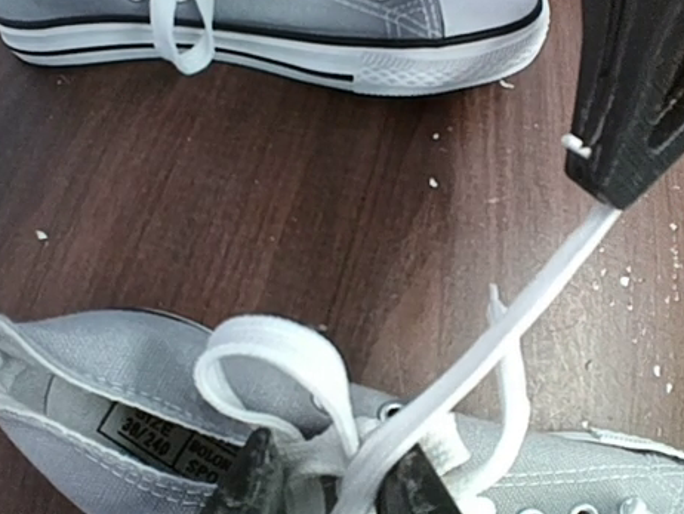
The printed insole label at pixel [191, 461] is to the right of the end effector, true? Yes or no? No
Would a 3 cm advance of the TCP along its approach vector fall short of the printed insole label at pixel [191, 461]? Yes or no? No
